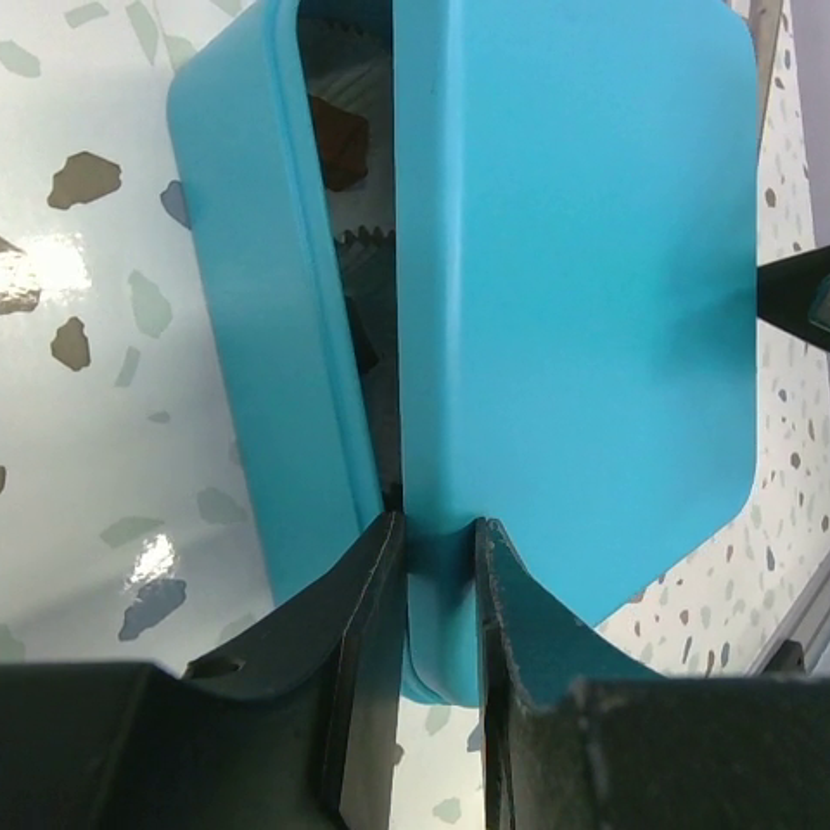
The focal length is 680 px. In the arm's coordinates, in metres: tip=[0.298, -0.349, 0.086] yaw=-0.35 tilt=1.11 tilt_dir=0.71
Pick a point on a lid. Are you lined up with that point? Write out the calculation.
Lid: pixel (569, 296)
Going straight down, the gripper lands at: (438, 531)
Error right in the picture ≈ 0.032 m
Error up in the picture ≈ 0.055 m
Picture right, in the arm's axes = (cos(yaw), sin(yaw)) = (cos(-0.35), sin(-0.35)) = (0.939, -0.343)
Picture up, in the arm's axes = (-sin(yaw), cos(yaw)) = (0.343, 0.939)
Move = error right × picture right + error up × picture up = 0.032 × (0.939, -0.343) + 0.055 × (0.343, 0.939) = (0.049, 0.041) m
Target = tip + move = (0.298, -0.349) + (0.049, 0.041) = (0.347, -0.308) m
Distance to move = √(0.049² + 0.041²) = 0.064 m
Lined up (within 0.02 m)? 0.064 ≥ 0.02, so no
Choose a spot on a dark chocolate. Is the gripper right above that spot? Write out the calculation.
Dark chocolate: pixel (334, 137)
Going straight down, the gripper lands at: (438, 531)
Error right in the picture ≈ 0.008 m (measured in the arm's xy plane; from this camera angle, the point appears left of the landing spot)
Error up in the picture ≈ 0.112 m
Picture right, in the arm's axes = (cos(yaw), sin(yaw)) = (cos(-0.35), sin(-0.35)) = (0.939, -0.343)
Picture up, in the arm's axes = (-sin(yaw), cos(yaw)) = (0.343, 0.939)
Move = error right × picture right + error up × picture up = 0.008 × (0.939, -0.343) + 0.112 × (0.343, 0.939) = (0.046, 0.102) m
Target = tip + move = (0.298, -0.349) + (0.046, 0.102) = (0.344, -0.247) m
Distance to move = √(0.046² + 0.102²) = 0.112 m
Lined up (within 0.02 m)? 0.112 ≥ 0.02, so no
